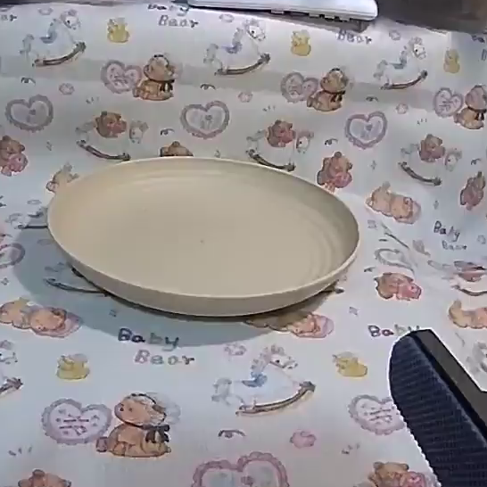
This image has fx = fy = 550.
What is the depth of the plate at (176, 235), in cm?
33.4
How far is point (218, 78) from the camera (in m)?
0.39
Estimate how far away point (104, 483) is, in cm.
17.9
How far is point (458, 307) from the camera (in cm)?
29.9
